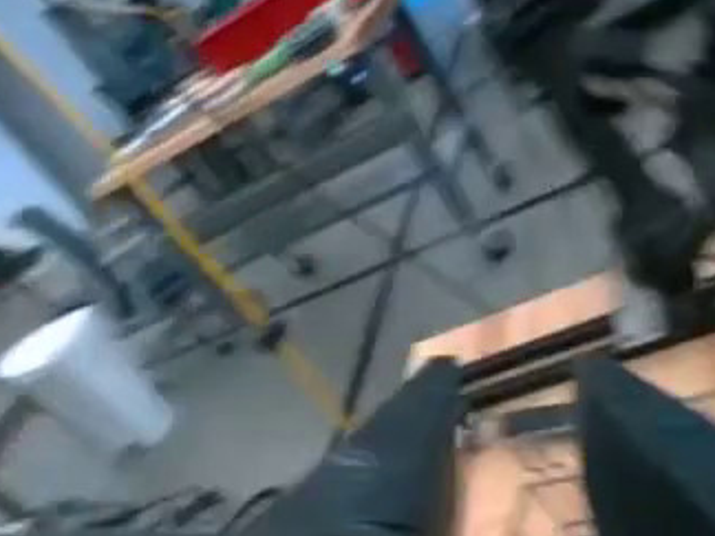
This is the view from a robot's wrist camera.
Comparing how far the spot at pixel (621, 170) and the spot at pixel (274, 354) are from the camera, the farther is the spot at pixel (274, 354).
From the look of it, the spot at pixel (393, 1) is 249 cm from the camera.
The nearer to the camera, of the spot at pixel (166, 488) and the spot at pixel (36, 433), is the spot at pixel (166, 488).
